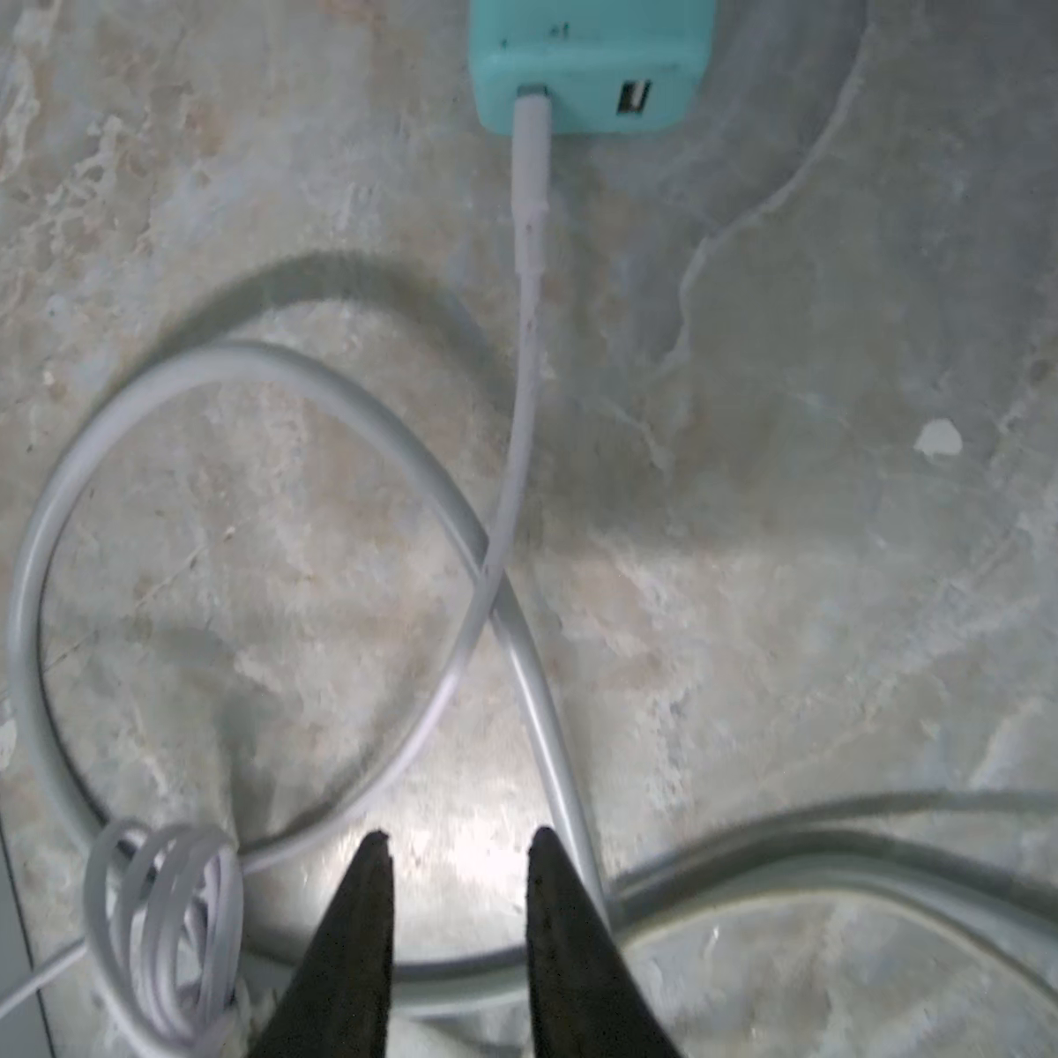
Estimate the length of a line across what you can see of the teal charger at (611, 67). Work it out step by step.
True span ≈ 3.9 cm
Edge pixels: (469, 67), (705, 67)
Span in pixels = 705 − 469 = 236 px
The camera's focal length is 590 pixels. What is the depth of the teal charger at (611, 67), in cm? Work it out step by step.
Depth = focal length × true span / span in pixels = 590 × 3.9 / 236 = 9.8 cm
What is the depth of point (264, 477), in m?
0.144
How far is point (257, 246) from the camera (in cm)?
13.4
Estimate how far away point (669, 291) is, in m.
0.126
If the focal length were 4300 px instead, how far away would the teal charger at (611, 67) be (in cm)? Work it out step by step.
Depth = focal length × true span / span in pixels = 4300 × 3.9 / 236 = 71.1 cm
